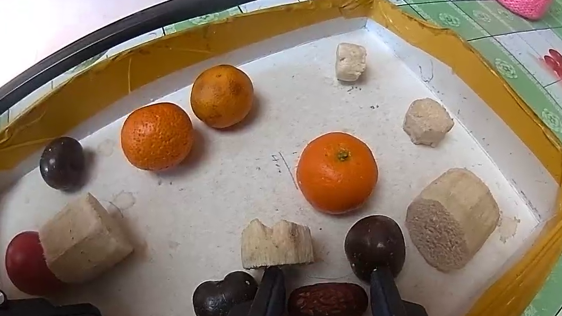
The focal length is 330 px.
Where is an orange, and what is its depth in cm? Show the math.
Position in the image: (338, 169)
Endpoints: (301, 190), (372, 154)
Apparent size = sqrt((372 - 301)^2 + (190 - 154)^2) = 80 px
Real size: about 3.4 cm
Depth = focal length * real size / apparent size = 330 * 3.4 / 80 = 14.0 cm
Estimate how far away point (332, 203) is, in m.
0.136
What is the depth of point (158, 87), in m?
0.162
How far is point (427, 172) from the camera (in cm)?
16.7
